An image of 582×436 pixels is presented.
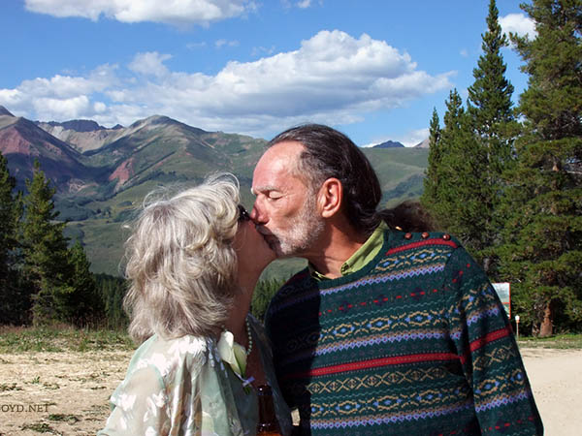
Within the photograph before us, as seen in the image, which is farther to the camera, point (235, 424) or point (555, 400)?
point (555, 400)

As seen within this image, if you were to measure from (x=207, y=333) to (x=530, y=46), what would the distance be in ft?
110

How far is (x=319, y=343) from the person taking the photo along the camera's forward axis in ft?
8.15

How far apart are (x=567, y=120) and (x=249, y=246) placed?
3225cm

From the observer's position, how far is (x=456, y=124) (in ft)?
146

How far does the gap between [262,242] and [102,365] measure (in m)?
10.7

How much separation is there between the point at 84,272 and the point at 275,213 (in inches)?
2095

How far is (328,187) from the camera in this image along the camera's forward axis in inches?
102

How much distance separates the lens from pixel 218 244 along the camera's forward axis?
221 centimetres

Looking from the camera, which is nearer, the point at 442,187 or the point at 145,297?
the point at 145,297

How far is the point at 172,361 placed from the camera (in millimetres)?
1996

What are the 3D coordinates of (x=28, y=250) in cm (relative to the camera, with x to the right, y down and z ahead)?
(-2205, 273, 5179)

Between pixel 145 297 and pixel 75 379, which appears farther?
pixel 75 379

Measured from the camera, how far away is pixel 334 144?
264 cm

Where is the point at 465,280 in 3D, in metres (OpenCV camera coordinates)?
(0.63, 0.23, 2.24)

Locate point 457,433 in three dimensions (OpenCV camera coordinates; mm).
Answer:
(607, 788, 2256)

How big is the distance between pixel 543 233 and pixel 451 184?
11776 millimetres

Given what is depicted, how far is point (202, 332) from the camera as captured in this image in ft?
6.95

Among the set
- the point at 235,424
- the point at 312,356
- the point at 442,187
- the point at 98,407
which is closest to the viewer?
the point at 235,424

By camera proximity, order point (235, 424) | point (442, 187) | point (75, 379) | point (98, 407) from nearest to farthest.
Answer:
point (235, 424), point (98, 407), point (75, 379), point (442, 187)

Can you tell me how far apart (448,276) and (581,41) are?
1306 inches

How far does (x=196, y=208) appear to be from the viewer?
223 centimetres

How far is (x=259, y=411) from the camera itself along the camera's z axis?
2.26 meters
